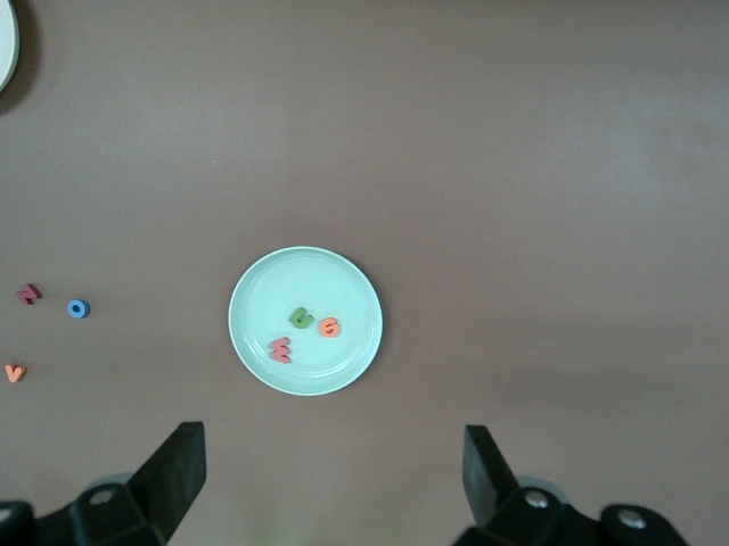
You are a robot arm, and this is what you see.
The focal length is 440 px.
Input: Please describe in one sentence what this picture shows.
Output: A robot's dark gripper fingers are positioned above a plain greyish-brown surface that holds a light green plate with three small colourful pieces on it, three more small pieces to the left, and part of a white round object at the upper left edge.
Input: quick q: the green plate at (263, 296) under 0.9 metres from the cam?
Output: Yep.
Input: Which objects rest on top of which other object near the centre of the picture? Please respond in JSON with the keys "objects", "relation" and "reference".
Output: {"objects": ["green letter-like piece", "orange letter-like piece", "pinkish-red letter-like piece"], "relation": "on", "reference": "light green plate"}
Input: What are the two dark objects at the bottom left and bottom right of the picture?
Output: The robot's gripper fingers
